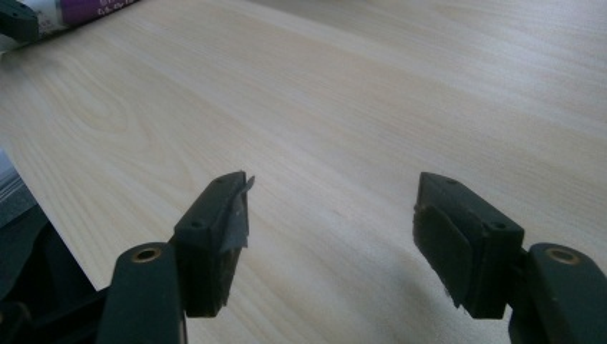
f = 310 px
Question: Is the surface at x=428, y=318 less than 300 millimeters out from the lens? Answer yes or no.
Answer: Yes.

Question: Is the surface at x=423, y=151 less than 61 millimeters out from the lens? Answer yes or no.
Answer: No.

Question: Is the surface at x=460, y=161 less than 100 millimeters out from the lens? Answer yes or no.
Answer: No.

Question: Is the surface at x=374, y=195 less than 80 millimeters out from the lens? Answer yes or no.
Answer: No.

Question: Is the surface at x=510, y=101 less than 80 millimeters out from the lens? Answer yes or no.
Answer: No.

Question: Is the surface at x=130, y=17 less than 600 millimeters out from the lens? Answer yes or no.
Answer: Yes.

